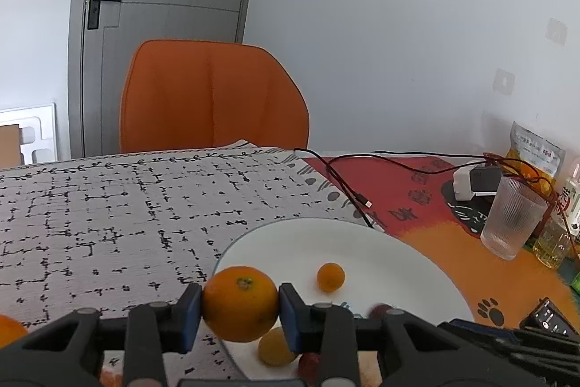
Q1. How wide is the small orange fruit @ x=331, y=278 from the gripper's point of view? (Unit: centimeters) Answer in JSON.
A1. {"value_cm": 2.6}

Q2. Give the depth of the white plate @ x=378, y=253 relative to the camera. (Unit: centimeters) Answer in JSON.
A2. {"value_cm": 28.1}

